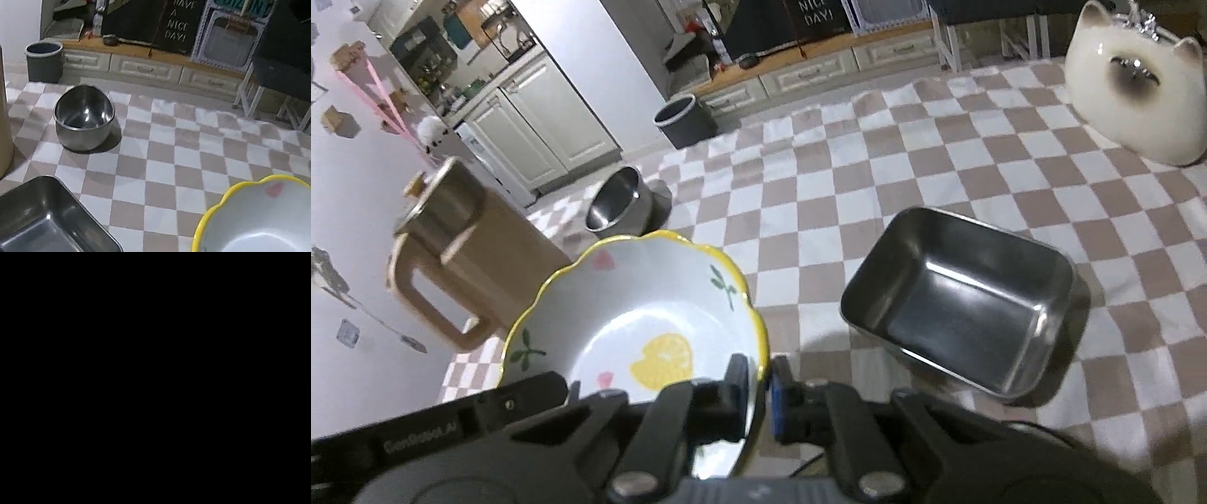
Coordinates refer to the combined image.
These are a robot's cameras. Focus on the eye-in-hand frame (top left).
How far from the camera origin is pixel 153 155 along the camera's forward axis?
419mm

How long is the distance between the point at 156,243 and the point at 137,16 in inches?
73.15

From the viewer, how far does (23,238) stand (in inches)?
11.17

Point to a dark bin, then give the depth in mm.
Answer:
(45, 60), 1817 mm

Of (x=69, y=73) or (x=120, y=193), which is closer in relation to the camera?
(x=120, y=193)

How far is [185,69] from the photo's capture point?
204.8 centimetres

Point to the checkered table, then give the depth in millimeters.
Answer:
(169,160), 418 millimeters

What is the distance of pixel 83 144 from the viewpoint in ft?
1.304

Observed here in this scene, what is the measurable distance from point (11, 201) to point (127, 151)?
0.574 ft

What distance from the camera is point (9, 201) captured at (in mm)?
285

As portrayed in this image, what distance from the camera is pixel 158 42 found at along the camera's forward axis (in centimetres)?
202.3

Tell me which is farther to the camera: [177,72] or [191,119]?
[177,72]

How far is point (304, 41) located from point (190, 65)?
2.458 feet

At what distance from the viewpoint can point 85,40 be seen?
2.038 m

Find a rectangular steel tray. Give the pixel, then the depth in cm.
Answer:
[45, 239], 28.7 cm

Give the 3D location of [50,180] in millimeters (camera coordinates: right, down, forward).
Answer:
(-108, 51, 303)

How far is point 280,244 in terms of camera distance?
17.2cm

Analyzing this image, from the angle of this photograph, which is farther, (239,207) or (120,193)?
(120,193)

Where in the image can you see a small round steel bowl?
(83, 123)

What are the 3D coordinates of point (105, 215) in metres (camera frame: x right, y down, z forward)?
(-0.055, 0.095, 0.325)

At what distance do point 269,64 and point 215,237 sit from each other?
1.819 meters
